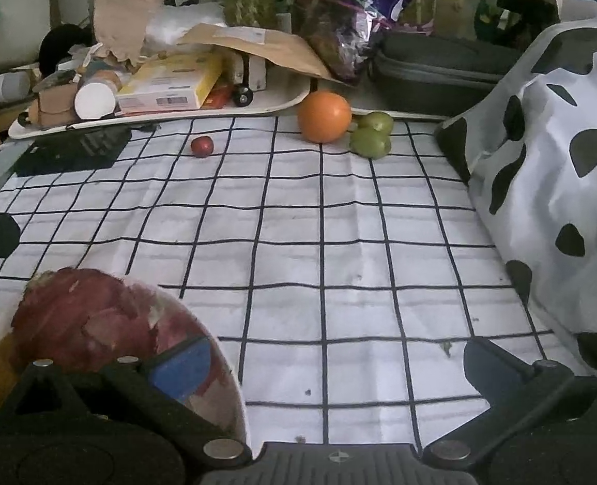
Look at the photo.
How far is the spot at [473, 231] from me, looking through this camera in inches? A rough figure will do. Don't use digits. Eleven inches
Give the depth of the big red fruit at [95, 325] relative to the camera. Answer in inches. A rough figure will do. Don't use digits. Six inches
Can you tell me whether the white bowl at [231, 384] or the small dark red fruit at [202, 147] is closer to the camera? The white bowl
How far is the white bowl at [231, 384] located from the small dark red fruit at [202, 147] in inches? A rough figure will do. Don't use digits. Ten inches
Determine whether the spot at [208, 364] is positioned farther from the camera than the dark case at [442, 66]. Nope
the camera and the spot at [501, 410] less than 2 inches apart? Nope
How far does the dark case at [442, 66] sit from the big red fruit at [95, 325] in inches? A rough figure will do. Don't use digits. Fourteen inches
